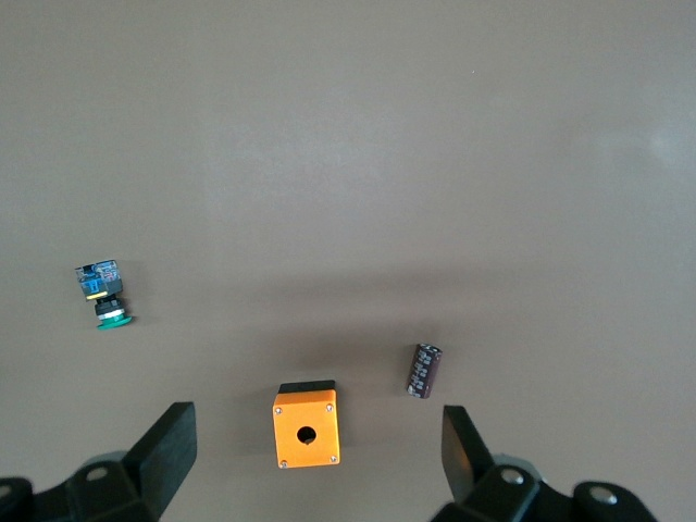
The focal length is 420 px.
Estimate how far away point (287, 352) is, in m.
0.536
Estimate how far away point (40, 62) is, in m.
0.479
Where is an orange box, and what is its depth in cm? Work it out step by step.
Location: (306, 412)
Edges: (303, 383), (309, 466)
Apparent size = sqrt((309 - 303)^2 + (466 - 383)^2) = 83 px
Real size: about 9.5 cm
Depth = focal length * real size / apparent size = 420 * 9.5 / 83 = 48.1 cm
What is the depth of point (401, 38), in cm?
48.9
